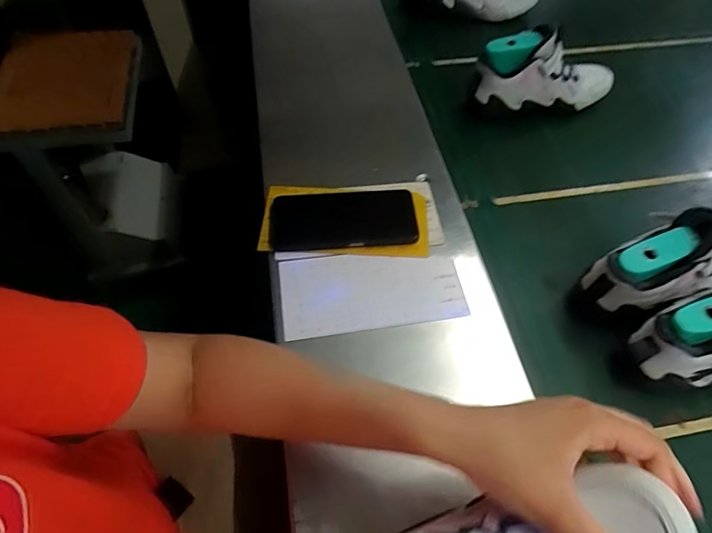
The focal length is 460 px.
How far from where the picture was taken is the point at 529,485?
0.810ft

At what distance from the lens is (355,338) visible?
1.515 ft

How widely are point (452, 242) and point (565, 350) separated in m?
0.18

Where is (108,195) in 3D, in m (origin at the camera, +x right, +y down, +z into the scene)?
(-0.732, -0.209, 1.371)

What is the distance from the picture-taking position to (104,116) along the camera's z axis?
3.149ft

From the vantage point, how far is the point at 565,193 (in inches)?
24.23

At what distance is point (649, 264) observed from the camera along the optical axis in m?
0.42

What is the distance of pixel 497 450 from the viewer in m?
0.26

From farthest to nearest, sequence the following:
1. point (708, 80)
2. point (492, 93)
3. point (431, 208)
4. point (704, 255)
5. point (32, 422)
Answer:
point (708, 80) → point (492, 93) → point (431, 208) → point (704, 255) → point (32, 422)

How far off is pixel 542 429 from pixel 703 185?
0.54 metres

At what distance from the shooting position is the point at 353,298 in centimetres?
48.1

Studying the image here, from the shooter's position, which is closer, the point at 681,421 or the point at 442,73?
the point at 681,421

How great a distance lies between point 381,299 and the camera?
0.48m

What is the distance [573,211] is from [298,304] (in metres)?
0.38

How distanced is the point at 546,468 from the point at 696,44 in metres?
0.89

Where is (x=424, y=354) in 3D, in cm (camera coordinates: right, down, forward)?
(6.9, 8.8, 45.5)

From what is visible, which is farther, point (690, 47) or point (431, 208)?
point (690, 47)

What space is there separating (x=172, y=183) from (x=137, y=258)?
0.31 m

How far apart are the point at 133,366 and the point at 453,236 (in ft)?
1.17

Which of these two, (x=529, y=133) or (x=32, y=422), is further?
(x=529, y=133)

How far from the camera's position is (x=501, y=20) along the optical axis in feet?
2.69

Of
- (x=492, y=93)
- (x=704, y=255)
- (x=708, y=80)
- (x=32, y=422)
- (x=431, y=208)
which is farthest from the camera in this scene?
(x=708, y=80)

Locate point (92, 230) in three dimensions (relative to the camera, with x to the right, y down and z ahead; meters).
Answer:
(-0.681, -0.093, 1.200)
